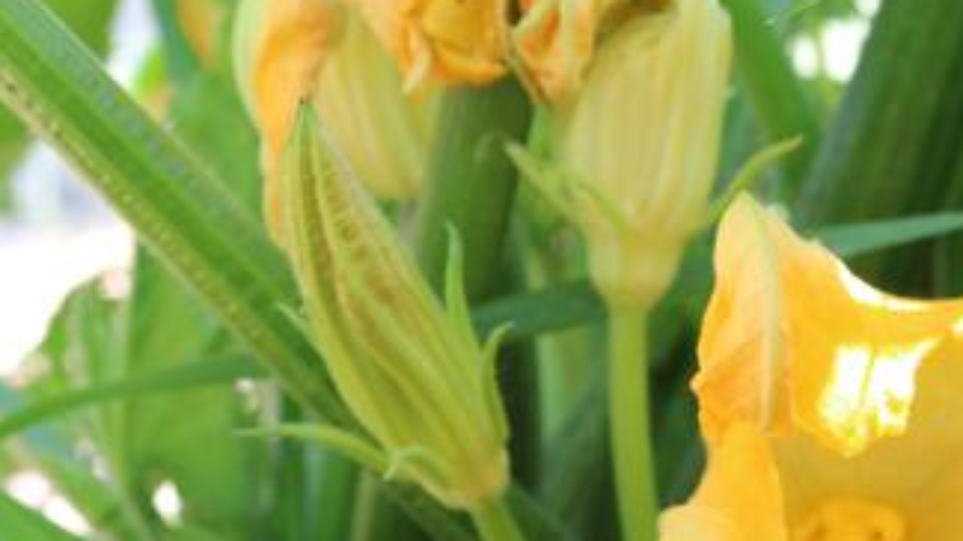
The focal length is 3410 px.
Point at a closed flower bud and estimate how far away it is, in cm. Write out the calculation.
Position in the image: (390, 331)
Edge pixels: (292, 132), (482, 503)
Size in the image = sqrt((482 - 292)**2 + (503 - 132)**2) = 417 px
True size ~ 7.8 cm
Distance = focal length * true size / size in the image = 3410 * 7.8 / 417 = 63.8 cm
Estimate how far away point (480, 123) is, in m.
0.716
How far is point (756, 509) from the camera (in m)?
0.611
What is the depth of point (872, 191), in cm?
78.6
